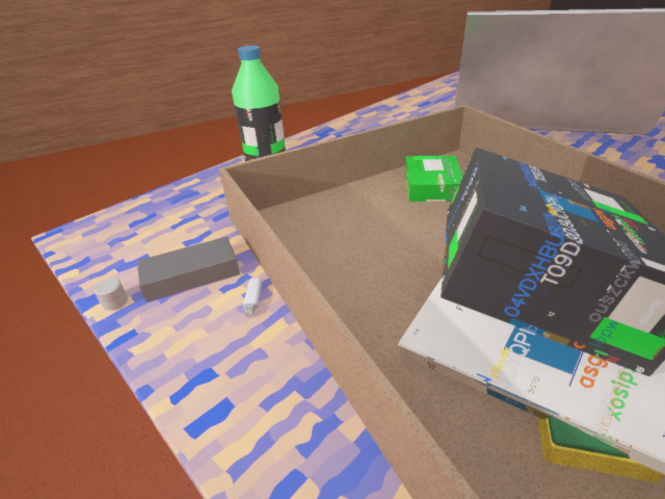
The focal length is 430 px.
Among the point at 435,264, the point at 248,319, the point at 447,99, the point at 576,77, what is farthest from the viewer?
the point at 447,99

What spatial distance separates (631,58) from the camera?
2.073 ft

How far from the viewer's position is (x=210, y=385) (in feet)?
1.202

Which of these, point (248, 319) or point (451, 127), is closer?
point (248, 319)

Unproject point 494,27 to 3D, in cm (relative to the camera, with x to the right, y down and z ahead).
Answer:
(24.2, -33.2, 63.8)

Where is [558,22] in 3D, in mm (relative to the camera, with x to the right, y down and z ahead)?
(325, -326, 612)

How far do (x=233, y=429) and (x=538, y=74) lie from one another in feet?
2.240

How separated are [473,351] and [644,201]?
30.1 cm

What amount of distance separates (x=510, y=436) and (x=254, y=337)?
23.3 cm

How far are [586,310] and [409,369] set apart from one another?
0.146 metres

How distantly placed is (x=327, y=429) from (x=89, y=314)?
0.283 m

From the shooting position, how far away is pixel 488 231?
27.4 cm

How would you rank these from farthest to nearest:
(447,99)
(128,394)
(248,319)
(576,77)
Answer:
(128,394) → (447,99) → (576,77) → (248,319)

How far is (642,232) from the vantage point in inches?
12.52

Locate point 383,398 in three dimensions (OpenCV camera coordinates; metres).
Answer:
(0.033, 0.095, 0.273)

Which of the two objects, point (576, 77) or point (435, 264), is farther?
point (576, 77)

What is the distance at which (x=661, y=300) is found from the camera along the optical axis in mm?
264

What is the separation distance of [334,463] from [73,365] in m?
1.286

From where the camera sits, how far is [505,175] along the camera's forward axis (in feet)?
1.170

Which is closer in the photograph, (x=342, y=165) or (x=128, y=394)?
(x=342, y=165)

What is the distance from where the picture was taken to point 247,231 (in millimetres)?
497

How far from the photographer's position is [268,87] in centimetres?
60.6

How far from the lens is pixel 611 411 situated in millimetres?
281
